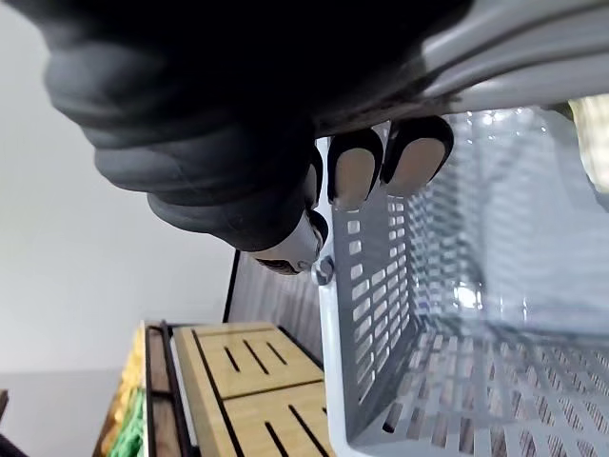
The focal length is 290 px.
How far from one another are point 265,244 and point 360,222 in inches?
5.63

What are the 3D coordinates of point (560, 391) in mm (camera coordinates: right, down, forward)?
(195, 113, 208)

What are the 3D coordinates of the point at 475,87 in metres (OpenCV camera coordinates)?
(0.039, -0.033, 0.064)

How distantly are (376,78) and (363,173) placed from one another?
37mm

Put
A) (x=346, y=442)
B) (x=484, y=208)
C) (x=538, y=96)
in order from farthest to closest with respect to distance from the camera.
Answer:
(x=484, y=208)
(x=346, y=442)
(x=538, y=96)

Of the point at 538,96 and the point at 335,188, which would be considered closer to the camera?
the point at 538,96

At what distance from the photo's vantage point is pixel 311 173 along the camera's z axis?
0.272 ft

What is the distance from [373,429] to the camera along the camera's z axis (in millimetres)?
209

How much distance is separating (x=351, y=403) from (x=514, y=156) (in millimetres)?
263

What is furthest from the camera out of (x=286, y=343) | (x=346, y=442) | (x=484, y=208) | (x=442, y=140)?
(x=286, y=343)

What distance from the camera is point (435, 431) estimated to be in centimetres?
20.4

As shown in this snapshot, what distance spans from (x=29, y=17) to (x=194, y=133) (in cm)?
2.4

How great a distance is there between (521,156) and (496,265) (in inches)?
4.18

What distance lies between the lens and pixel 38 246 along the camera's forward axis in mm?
1489

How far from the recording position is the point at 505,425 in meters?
0.196

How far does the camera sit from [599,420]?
0.564 feet

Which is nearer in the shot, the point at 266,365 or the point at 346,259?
the point at 346,259

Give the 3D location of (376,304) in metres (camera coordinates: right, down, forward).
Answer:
(0.068, 0.055, 0.244)

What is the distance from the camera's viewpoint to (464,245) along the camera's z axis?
307 millimetres

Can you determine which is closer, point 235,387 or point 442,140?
point 442,140

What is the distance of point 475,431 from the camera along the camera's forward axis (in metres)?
0.197

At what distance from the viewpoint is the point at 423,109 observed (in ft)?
0.242

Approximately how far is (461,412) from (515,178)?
0.216 metres
